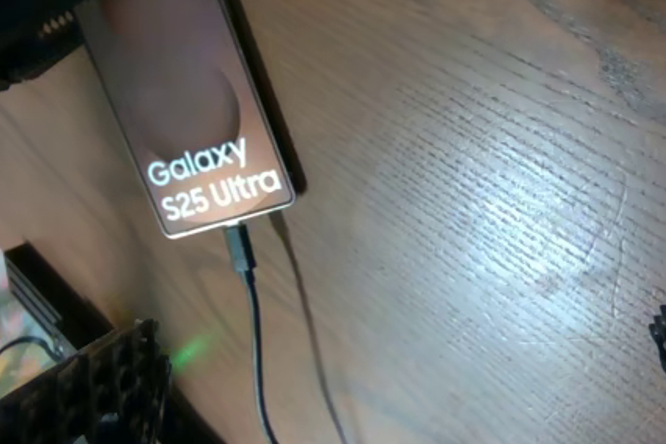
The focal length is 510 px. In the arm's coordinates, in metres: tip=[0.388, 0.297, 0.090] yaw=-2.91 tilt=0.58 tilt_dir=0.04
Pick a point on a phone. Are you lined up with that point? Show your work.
Phone: at (168, 53)
Where the gripper would land: (549, 190)
Gap right in the image ≈ -0.180 m
Gap up in the image ≈ 0.035 m
Image right, in the arm's axes = (cos(yaw), sin(yaw)) = (cos(-2.91), sin(-2.91)) = (-0.973, -0.230)
Image up, in the arm's axes = (-sin(yaw), cos(yaw)) = (0.230, -0.973)
Move = gap right · image right + gap up · image up = -0.180 · (-0.973, -0.230) + 0.035 · (0.230, -0.973) = (0.183, 0.007) m
Target = tip + move = (0.388, 0.297) + (0.183, 0.007) = (0.571, 0.304) m
Distance to move = √(0.183² + 0.007²) = 0.183 m
Lined up (within 0.02 m)? 0.183 ≥ 0.02, so no
